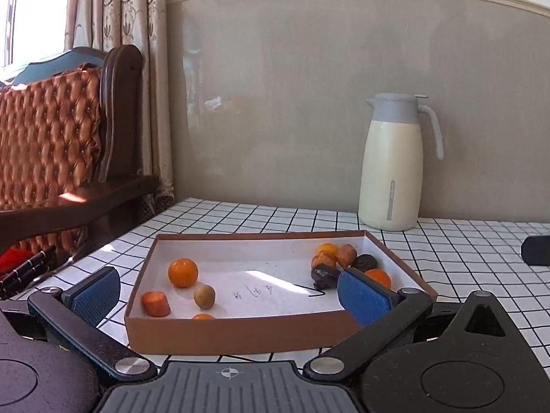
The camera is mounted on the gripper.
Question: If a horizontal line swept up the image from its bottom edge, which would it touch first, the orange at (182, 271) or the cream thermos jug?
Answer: the orange

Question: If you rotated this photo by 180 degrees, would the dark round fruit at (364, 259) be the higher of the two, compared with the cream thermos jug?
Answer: yes

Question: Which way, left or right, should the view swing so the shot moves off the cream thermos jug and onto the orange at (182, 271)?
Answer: left

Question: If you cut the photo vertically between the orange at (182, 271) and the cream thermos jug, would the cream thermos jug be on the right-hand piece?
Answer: yes

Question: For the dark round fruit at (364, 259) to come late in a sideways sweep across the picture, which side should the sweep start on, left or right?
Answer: left

